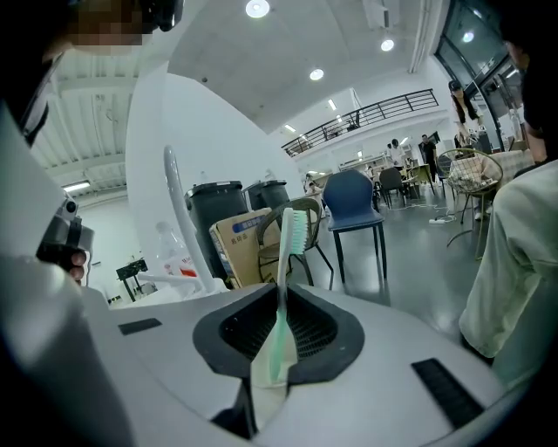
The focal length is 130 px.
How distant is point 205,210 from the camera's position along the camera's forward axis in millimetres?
990

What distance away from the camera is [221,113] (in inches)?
77.20

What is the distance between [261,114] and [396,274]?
281.72 inches

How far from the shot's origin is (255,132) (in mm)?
2764

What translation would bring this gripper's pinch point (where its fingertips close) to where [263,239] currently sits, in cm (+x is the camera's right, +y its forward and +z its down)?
(-13.5, 98.2, 11.1)

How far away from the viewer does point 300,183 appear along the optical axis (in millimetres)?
4069

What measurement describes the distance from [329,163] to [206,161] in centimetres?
519.4

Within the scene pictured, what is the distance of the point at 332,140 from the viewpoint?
4.78 metres

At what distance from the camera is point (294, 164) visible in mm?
4097

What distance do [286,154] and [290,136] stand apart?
342.2cm

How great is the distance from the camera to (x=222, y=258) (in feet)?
2.97

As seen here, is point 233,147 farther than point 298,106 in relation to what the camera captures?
No

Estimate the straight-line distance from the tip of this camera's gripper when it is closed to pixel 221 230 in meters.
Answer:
0.86

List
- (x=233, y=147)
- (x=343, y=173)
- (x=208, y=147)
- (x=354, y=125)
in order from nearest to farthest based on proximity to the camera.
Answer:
(x=343, y=173) < (x=208, y=147) < (x=233, y=147) < (x=354, y=125)

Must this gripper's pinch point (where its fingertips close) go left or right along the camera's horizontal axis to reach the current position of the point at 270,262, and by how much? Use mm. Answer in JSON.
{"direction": "left", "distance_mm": 65}

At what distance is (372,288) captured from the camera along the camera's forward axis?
2.350 feet

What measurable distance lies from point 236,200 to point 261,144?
86.86 inches

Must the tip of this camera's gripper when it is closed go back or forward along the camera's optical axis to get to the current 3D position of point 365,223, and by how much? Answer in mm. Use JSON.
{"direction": "forward", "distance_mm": 687}

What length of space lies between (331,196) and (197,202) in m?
1.15

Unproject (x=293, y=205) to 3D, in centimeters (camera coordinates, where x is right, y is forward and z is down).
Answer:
(10.0, 104.1, -11.5)

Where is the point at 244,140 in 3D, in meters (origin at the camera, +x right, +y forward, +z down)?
(-0.706, 2.305, -1.541)

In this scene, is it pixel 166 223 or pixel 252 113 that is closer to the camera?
pixel 166 223

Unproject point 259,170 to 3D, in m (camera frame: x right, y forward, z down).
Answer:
(-0.416, 2.460, -0.960)

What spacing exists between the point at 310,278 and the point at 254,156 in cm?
245.0

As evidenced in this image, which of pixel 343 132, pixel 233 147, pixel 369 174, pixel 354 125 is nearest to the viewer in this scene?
pixel 233 147

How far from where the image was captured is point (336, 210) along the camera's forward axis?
1113mm

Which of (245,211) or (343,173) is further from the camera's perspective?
(245,211)
